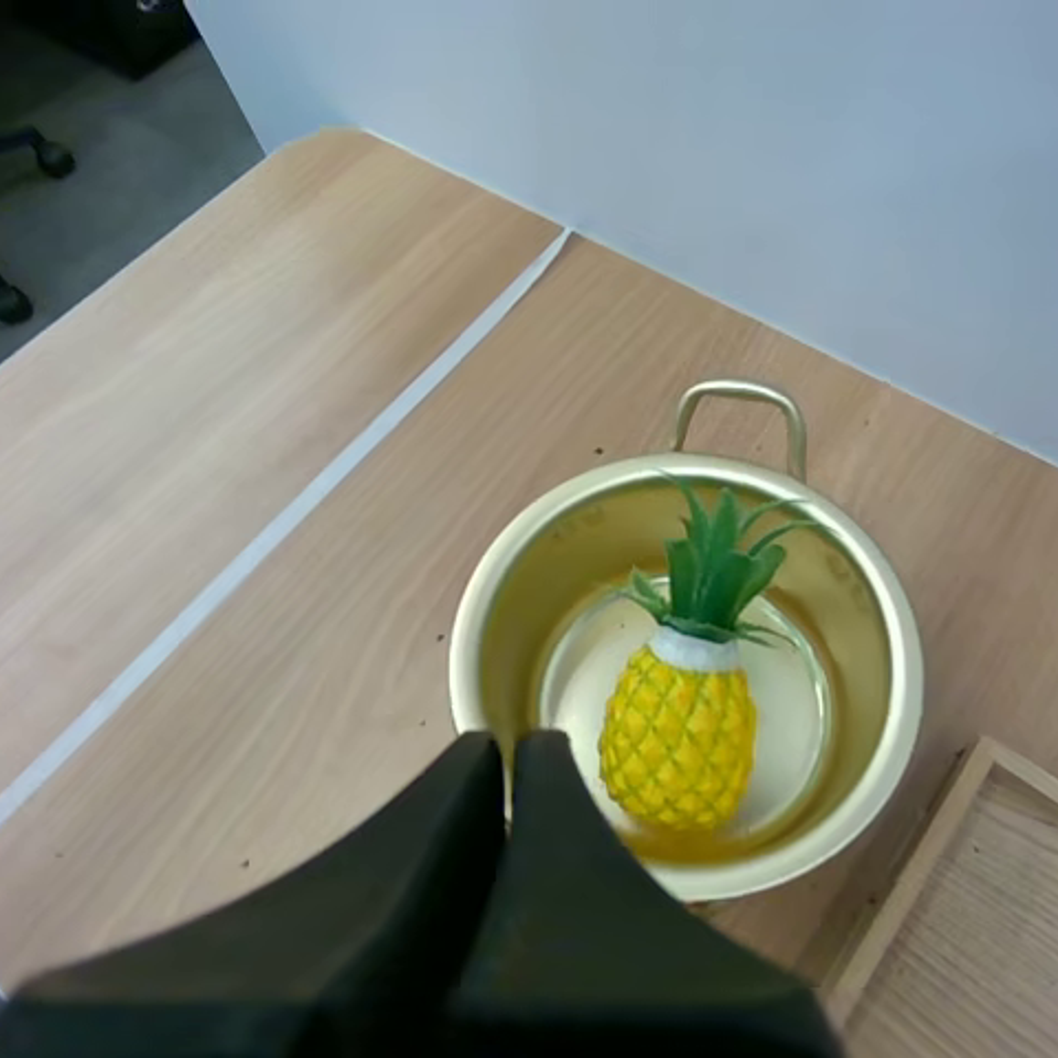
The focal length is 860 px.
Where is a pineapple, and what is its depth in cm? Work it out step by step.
Position in the image: (677, 739)
Edge pixels: (655, 826), (728, 490)
Size in the image = sqrt((728 - 655)^2 + (826 - 490)^2) = 344 px
Real size: about 12.6 cm
Distance = focal length * real size / size in the image = 860 * 12.6 / 344 = 31.5 cm
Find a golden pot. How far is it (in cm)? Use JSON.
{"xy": [545, 638], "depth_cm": 36.7}
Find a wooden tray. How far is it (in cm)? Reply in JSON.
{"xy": [1039, 931], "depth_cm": 30.5}
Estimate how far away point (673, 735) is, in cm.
29.2
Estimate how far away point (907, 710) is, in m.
0.28
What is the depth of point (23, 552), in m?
0.43
